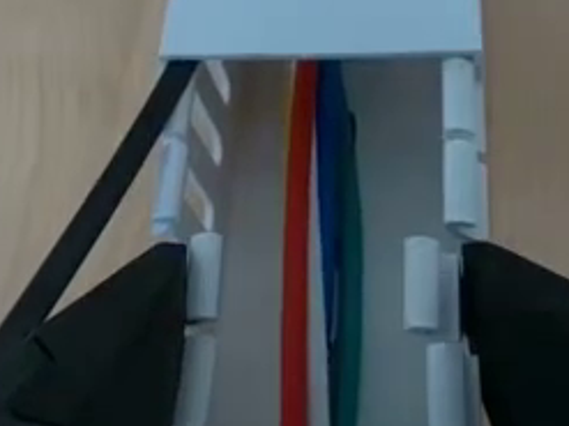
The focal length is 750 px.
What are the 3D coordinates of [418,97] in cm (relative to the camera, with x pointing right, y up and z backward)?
(2.9, 2.5, -16.1)

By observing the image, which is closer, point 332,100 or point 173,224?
point 173,224

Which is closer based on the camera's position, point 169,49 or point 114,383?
point 114,383

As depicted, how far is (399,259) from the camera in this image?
5.81 inches

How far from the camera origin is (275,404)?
0.139 meters

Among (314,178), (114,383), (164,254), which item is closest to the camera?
(114,383)

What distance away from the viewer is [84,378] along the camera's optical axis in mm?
66

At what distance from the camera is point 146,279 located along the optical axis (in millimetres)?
90

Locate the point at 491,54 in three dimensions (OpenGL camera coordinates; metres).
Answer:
(0.046, 0.036, -0.166)

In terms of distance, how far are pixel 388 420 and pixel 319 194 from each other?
0.145 feet

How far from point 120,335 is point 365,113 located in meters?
0.098

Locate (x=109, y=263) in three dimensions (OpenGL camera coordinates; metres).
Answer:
(-0.036, -0.010, -0.155)

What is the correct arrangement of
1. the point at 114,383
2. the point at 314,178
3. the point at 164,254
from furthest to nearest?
the point at 314,178
the point at 164,254
the point at 114,383

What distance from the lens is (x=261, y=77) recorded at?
166mm

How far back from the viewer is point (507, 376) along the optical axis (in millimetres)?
93

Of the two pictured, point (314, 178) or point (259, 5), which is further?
point (314, 178)

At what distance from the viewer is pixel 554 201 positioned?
152 mm

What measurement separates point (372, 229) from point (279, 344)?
0.030 metres

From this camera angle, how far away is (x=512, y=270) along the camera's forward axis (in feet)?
0.313

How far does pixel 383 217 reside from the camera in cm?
15.2

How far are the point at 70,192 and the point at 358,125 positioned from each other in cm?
6.5
